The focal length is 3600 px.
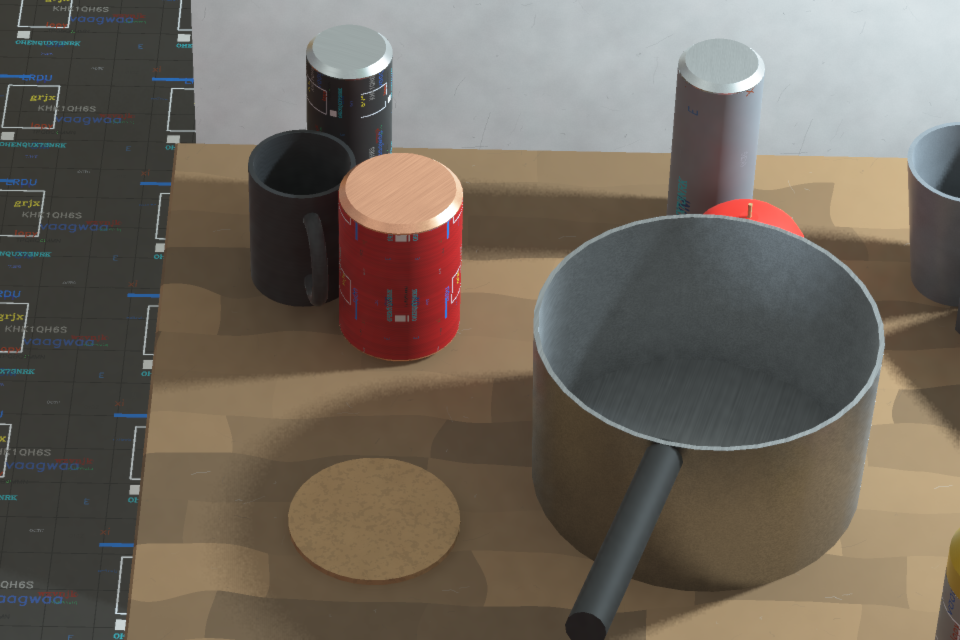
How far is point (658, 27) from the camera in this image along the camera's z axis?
2626 millimetres

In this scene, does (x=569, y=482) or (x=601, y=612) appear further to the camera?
(x=569, y=482)

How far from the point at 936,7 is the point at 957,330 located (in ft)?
1.50

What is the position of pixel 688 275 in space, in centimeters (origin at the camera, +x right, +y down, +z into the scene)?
(12.4, -2.7, 214.8)

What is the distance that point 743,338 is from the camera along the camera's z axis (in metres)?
2.17

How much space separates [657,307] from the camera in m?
2.16

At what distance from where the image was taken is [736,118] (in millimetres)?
2198

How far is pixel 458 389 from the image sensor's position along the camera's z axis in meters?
2.17

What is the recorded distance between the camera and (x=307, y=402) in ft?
7.09

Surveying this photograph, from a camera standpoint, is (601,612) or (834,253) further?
(834,253)

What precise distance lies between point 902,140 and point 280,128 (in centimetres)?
46.5

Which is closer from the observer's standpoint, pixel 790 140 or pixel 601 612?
pixel 601 612

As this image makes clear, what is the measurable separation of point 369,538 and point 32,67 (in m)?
1.65

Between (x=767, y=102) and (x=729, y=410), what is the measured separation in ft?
1.84

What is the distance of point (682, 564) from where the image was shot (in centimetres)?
203.8

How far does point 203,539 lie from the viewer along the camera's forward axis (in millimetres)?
2074

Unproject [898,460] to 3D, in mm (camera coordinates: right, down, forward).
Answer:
(248, 83, 2136)
